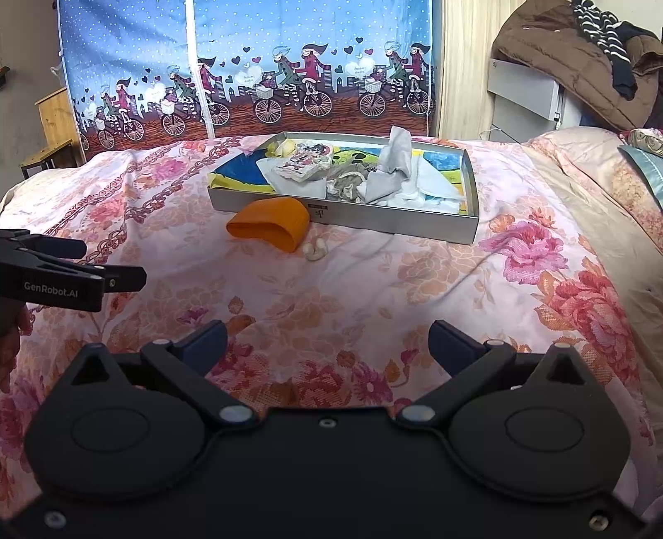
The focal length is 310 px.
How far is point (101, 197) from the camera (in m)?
0.525
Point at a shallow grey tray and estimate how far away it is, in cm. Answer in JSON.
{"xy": [456, 229], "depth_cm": 33.1}
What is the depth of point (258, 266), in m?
0.336
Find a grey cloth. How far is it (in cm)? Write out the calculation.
Location: (394, 161)
Edges: (377, 162), (409, 178)
Size in pixels = √((409 - 377)² + (178 - 162)²) = 36 px
Physical size ≈ 4.5 cm
Depth = focal length · physical size / size in pixels = 310 · 4.5 / 36 = 38.8 cm
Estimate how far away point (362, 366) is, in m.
0.232
